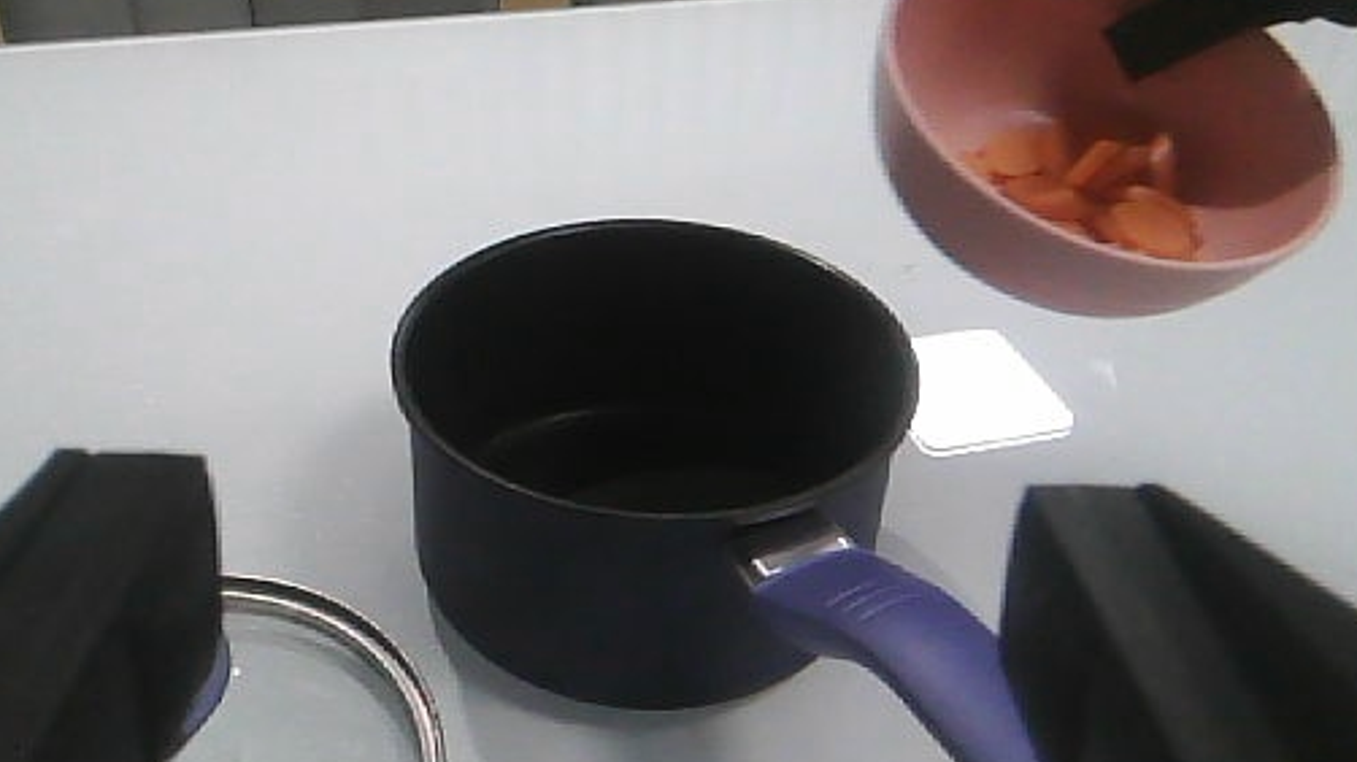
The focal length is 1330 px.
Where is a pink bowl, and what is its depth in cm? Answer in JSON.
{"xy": [993, 28], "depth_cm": 42.4}
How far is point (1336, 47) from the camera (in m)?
0.919
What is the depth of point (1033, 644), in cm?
10.5
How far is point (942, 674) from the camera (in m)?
0.308
